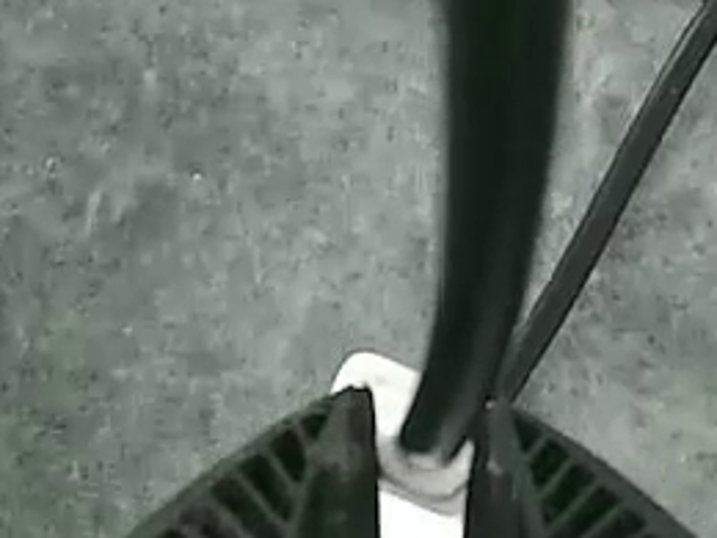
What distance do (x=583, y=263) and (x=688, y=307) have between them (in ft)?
0.059

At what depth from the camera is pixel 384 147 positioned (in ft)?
0.664

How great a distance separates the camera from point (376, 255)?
20.2 centimetres

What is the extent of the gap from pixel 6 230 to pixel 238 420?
0.049m

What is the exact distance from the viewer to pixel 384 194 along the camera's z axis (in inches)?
7.96

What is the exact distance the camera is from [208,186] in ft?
0.677

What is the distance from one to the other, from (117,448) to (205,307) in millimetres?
26

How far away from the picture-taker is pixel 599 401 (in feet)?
0.647

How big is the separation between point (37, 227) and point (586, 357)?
0.300 ft

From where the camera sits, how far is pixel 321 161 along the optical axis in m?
0.204

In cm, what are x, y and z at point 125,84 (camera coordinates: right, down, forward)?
(-3.8, -3.1, 21.0)

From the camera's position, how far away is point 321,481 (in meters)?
0.117

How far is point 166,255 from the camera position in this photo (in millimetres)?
207

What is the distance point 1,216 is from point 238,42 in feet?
0.157

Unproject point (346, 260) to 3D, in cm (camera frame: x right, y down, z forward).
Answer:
(-0.2, -0.1, 20.2)

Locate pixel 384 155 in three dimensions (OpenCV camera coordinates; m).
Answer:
(0.004, -0.018, 0.202)

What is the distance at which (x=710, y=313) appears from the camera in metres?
0.194
